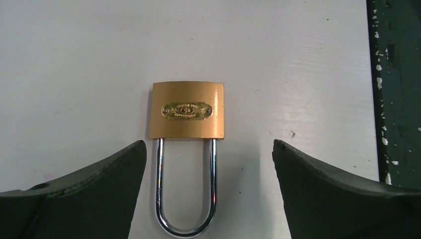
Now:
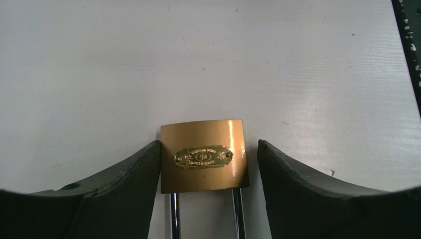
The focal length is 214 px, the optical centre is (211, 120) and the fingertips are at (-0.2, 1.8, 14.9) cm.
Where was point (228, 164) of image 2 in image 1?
[208, 118]
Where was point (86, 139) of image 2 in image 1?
[85, 92]
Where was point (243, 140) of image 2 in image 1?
[222, 100]
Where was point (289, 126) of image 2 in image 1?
[261, 93]
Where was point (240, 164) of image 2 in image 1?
[218, 119]
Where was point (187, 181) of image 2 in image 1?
[171, 129]
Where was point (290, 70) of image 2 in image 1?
[268, 47]
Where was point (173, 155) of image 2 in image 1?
[161, 108]
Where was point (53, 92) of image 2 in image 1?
[57, 49]
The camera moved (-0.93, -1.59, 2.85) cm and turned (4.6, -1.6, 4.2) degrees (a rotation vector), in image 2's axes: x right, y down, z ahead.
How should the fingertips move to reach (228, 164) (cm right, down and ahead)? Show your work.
Same point in image 1: (208, 118)
Lens distortion: small
With the camera's turn undone = (208, 118) rotated by (-4.6, 1.6, -4.2) degrees = (214, 135)
Shift in y = 135 - 164 = -29 px
Pixels from centre = 135 - 120 = 15 px
Depth = (focal length * move down - pixels from centre * move ahead) / shift = (214 * (-1.59) - 15 * 2.85) / (-29) = (-340.26 - 42.75) / (-29) = -383.01 / (-29) = 13.2 cm
Right of the camera = (x - centre x) * depth / focal length = (228 - 211) * 13.2 / 214 = 1.0 cm
Down from the camera = (y - centre y) * depth / focal length = (164 - 120) * 13.2 / 214 = 2.7 cm
Offset = (right, down, depth) - fingertips = (1.0, 2.7, 13.2) - (-0.2, 1.8, 14.9) = (1.2, 0.9, -1.7) cm
Between the fingers? yes
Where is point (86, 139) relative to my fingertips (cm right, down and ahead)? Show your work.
Same point in image 1: (85, 92)
Lens distortion: small
With the camera's turn undone = (85, 92) rotated by (-4.6, 1.6, -4.2) degrees = (93, 118)
Shift in y = 118 - 139 = -21 px
Pixels from centre = 118 - 120 = -2 px
Depth = (focal length * move down - pixels from centre * move ahead) / shift = (214 * (-1.59) - (-2) * 2.85) / (-21) = (-340.26 - (-5.7)) / (-21) = -334.56 / (-21) = 15.9 cm
Right of the camera = (x - centre x) * depth / focal length = (86 - 211) * 15.9 / 214 = -9.3 cm
Down from the camera = (y - centre y) * depth / focal length = (139 - 120) * 15.9 / 214 = 1.4 cm
Offset = (right, down, depth) - fingertips = (-9.3, 1.4, 15.9) - (-0.2, 1.8, 14.9) = (-9.1, -0.4, 1.0) cm
Between the fingers? no
